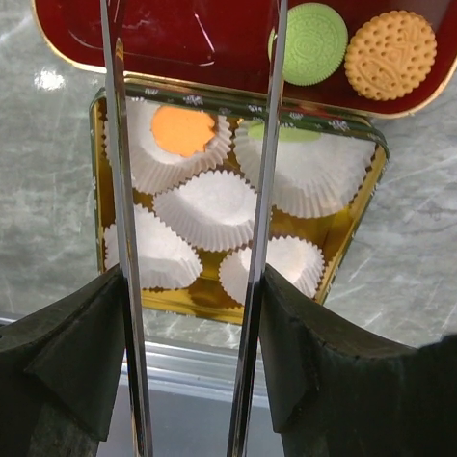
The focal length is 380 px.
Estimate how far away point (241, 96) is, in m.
0.220
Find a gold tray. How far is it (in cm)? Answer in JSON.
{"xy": [204, 298], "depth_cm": 32.0}
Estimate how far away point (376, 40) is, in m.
0.208
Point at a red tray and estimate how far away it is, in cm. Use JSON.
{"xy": [196, 38], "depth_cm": 23.1}
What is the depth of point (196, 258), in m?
0.302
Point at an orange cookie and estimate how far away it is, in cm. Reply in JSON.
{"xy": [390, 52], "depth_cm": 21.1}
